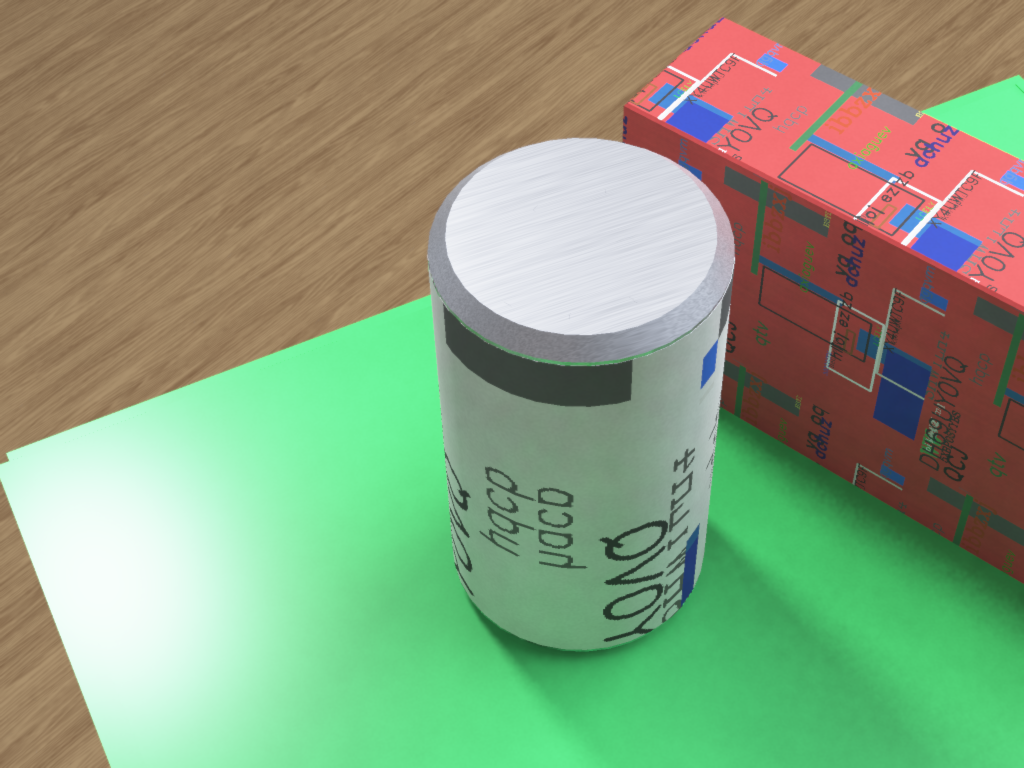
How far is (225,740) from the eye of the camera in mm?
451

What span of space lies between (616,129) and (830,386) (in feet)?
6.532

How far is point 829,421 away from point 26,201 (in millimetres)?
2037

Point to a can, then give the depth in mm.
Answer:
[580,385], 377 mm

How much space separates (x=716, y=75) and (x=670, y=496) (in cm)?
11.3

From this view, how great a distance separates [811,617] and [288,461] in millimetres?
149

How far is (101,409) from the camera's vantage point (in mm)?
2153

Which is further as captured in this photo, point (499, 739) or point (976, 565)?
point (976, 565)

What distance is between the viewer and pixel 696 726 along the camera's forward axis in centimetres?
45.1

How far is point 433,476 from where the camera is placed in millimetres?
501

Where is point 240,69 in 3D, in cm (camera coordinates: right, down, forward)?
(-37.6, -43.6, 252.8)

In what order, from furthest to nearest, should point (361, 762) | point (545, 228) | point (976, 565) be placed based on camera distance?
point (976, 565) > point (361, 762) > point (545, 228)

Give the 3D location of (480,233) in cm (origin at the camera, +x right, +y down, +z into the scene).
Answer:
(-0.7, -3.2, 39.0)

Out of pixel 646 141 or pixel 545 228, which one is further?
pixel 646 141

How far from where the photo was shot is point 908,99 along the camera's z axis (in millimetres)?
2458

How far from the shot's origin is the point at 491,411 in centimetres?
39.5

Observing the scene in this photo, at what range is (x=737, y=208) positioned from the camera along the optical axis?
452 millimetres

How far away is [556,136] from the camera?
7.967ft
